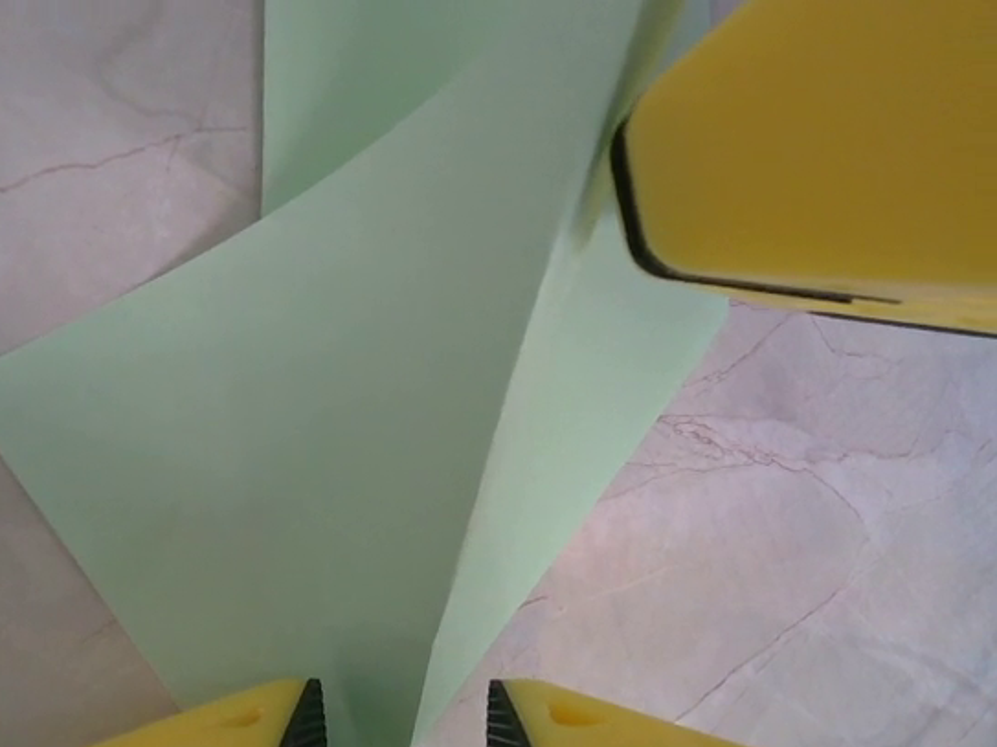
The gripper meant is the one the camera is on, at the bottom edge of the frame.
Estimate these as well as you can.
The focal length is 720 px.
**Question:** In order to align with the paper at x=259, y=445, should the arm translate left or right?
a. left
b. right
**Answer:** a

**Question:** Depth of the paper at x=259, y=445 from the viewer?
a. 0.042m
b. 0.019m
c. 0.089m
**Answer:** c

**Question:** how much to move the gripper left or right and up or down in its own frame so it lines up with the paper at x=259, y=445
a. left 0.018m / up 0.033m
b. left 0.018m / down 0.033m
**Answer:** a

